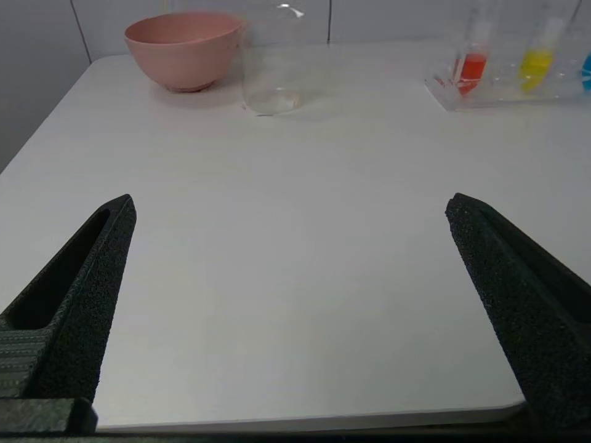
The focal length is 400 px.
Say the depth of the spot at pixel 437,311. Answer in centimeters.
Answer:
27.4
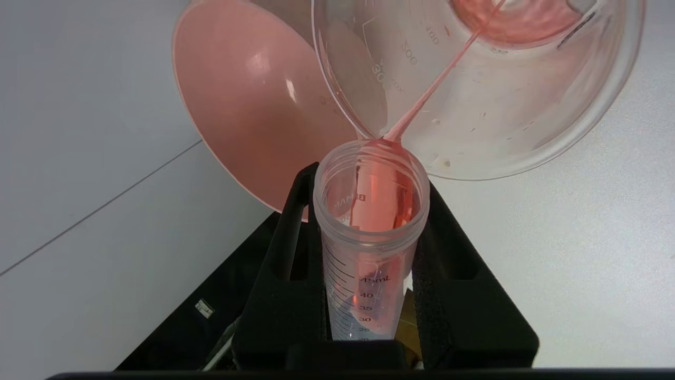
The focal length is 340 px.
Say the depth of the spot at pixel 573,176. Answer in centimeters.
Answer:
19.7
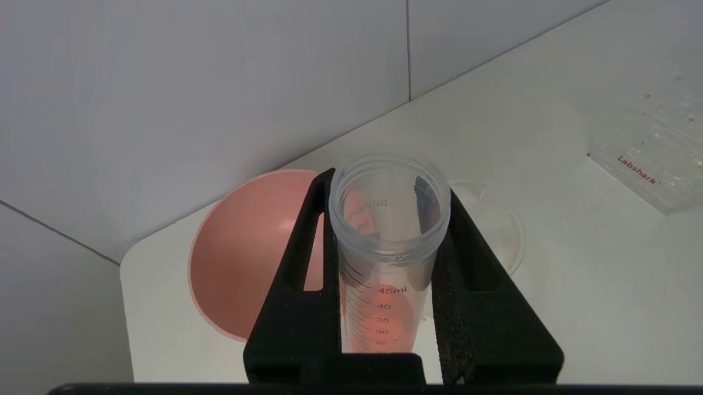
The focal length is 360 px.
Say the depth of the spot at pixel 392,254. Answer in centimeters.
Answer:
9.0
